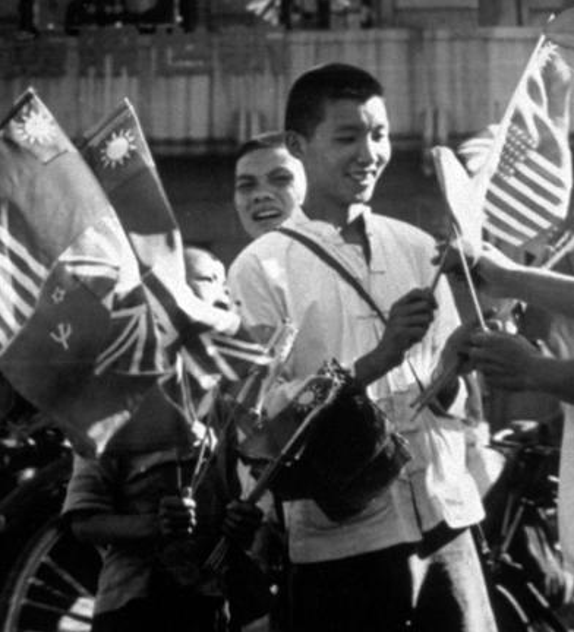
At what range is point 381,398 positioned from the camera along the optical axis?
4.74 m

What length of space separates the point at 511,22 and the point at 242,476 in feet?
64.8

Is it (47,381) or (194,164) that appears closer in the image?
(47,381)

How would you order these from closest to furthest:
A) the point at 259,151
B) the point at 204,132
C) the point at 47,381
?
1. the point at 47,381
2. the point at 259,151
3. the point at 204,132

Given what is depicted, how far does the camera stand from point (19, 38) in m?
23.2

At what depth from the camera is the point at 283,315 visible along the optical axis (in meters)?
4.68

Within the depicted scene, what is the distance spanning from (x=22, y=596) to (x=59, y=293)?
2420 millimetres

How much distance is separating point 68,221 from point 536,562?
8.99 feet

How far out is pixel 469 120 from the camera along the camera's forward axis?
2343 centimetres

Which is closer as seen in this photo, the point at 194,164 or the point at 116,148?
the point at 116,148

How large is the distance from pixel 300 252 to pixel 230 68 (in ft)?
60.8

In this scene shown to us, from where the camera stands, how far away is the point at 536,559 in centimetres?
658

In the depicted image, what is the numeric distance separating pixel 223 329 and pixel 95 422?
11.9 inches

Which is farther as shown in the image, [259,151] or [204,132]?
[204,132]

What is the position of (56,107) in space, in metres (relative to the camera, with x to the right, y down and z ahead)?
(-2.26, -2.05, 23.08)

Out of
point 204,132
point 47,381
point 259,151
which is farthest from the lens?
point 204,132

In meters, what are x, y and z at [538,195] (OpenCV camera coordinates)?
(0.50, -0.24, 4.71)

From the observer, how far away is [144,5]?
23.3 meters

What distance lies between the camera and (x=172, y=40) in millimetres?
23442

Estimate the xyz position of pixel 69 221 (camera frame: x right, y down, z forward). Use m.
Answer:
(-0.39, -0.17, 4.21)

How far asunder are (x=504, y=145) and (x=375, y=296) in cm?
41

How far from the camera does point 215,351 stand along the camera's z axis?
14.5 ft

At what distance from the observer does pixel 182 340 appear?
4383 millimetres
